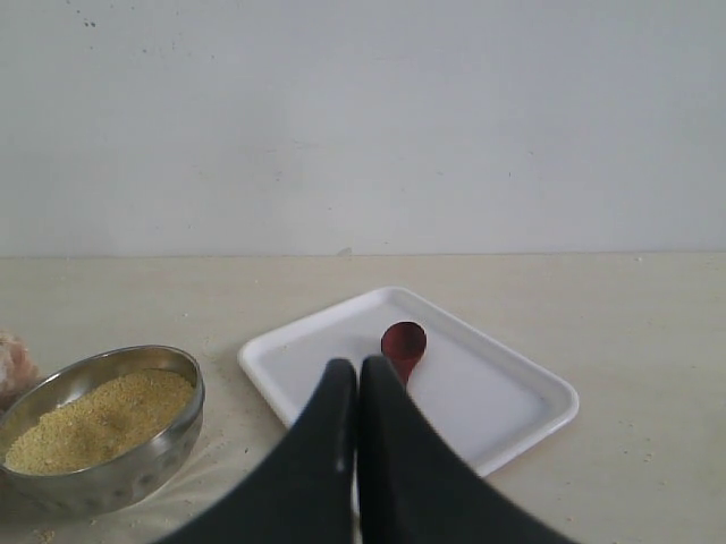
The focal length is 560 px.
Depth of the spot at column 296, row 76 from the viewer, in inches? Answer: 25
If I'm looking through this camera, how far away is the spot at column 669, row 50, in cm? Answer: 54
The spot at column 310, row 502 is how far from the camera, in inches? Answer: 3
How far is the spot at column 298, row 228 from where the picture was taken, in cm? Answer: 74
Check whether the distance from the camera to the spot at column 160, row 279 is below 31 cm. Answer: No
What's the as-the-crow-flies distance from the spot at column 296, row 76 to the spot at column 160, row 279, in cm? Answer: 32
